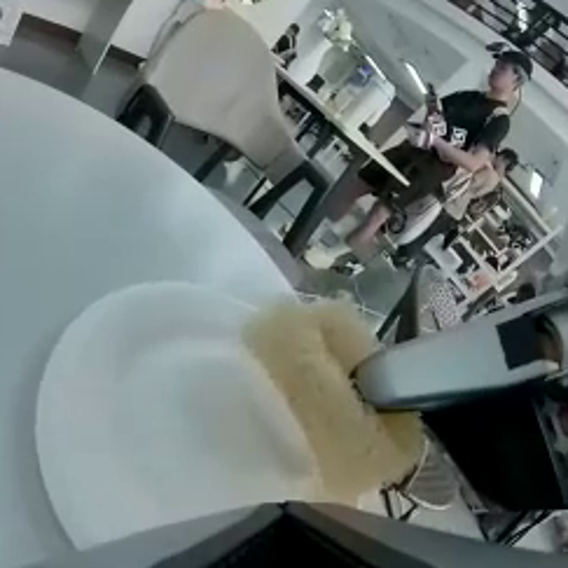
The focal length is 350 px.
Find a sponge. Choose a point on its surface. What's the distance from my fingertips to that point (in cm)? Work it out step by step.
Where the fingertips would meet: pixel (301, 499), depth ≈ 11.0 cm
Sponge: pixel (307, 347), depth ≈ 16.1 cm
Ahead = object depth − fingertip depth = 16.1 − 11.0 = 5.1 cm
Right of the fingertips ≈ 0.6 cm
Down from the fingertips ≈ -4.9 cm
Total distance = √(ahead² + right² + down²) = √(5.1² + 0.6² + (-4.9)²) = 7.1 cm
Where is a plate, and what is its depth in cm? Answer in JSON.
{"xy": [162, 421], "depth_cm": 13.8}
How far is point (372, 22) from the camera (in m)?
3.94
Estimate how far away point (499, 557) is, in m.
0.07
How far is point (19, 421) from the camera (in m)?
0.10
